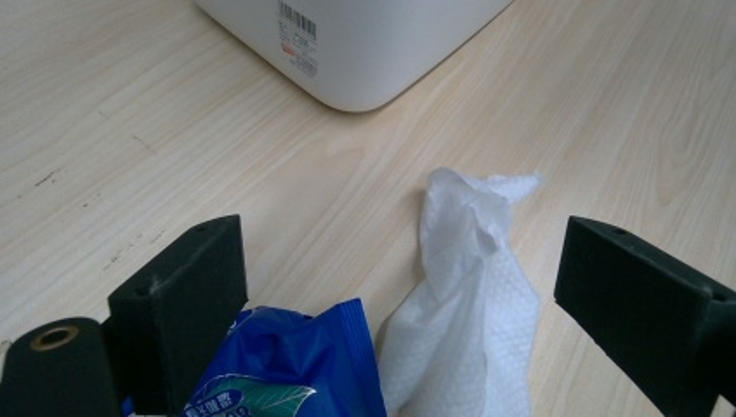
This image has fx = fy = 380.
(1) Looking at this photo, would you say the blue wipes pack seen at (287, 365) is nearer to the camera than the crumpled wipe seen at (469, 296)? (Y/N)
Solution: Y
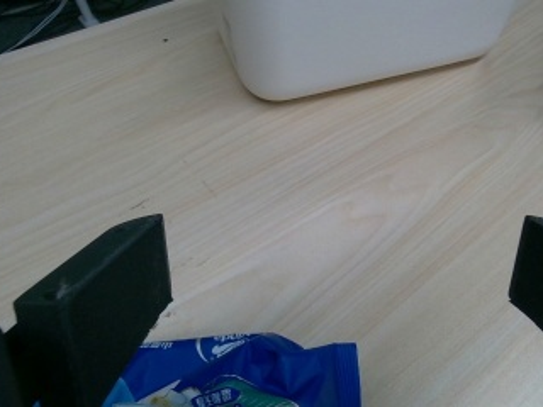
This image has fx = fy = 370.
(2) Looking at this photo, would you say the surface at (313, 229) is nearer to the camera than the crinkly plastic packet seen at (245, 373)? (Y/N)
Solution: N
